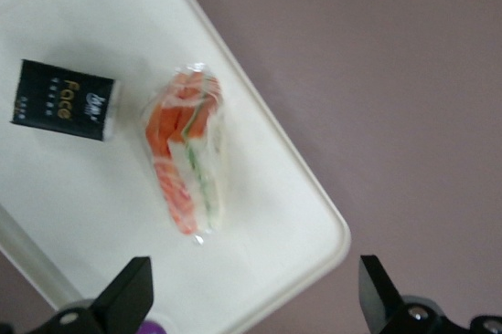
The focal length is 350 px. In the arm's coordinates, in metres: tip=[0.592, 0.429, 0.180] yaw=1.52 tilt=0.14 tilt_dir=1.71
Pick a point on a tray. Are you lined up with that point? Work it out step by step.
Tray: at (101, 5)
Going straight down, the gripper lands at: (245, 173)
Offset right in the image ≈ -0.122 m
Offset up in the image ≈ 0.157 m
Image right, in the arm's axes = (cos(yaw), sin(yaw)) = (cos(1.52), sin(1.52)) = (0.051, 0.999)
Image up, in the arm's axes = (-sin(yaw), cos(yaw)) = (-0.999, 0.051)
Move = offset right × image right + offset up × image up = -0.122 × (0.051, 0.999) + 0.157 × (-0.999, 0.051) = (-0.163, -0.114) m
Goal = tip + move = (0.592, 0.429) + (-0.163, -0.114) = (0.429, 0.315) m
Length of the move = √((-0.163)² + (-0.114)²) = 0.199 m
Lined up (within 0.02 m)? 0.199 ≥ 0.02, so no
